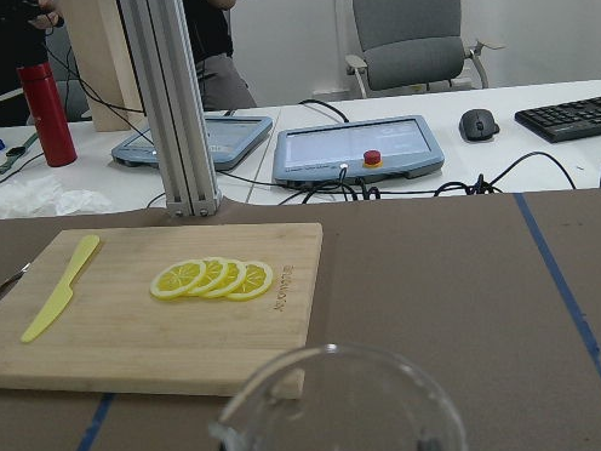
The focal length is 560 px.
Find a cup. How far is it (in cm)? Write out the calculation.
Position in the image: (349, 400)
Edge pixels: (230, 400), (450, 400)
Apparent span = 450 - 230 = 220 px
Actual span ~ 16.7 cm
Depth = focal length * actual span / apparent span = 560 * 16.7 / 220 = 42.5 cm
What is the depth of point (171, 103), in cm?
64.9
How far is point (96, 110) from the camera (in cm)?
137.6
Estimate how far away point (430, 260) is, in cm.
58.5
